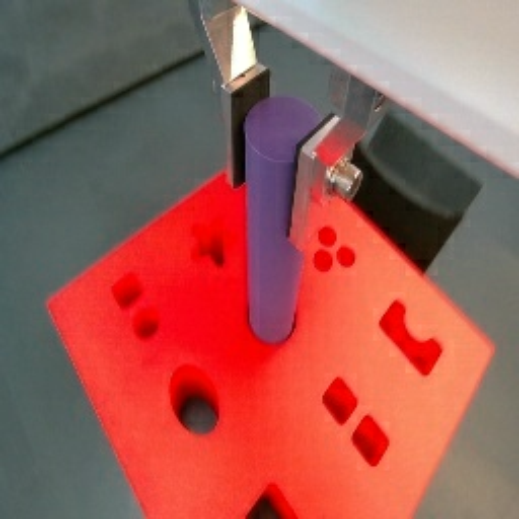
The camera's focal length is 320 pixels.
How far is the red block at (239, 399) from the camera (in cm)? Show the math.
Physical size ≈ 22.5 cm
Edges: (130, 480), (414, 271)
Size in pixels = √((414 − 130)² + (480 − 271)²) = 353 px
Distance = focal length × physical size / size in pixels = 320 × 22.5 / 353 = 20.4 cm
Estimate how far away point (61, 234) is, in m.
0.30
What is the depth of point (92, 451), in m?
0.22
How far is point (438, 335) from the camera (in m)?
0.23
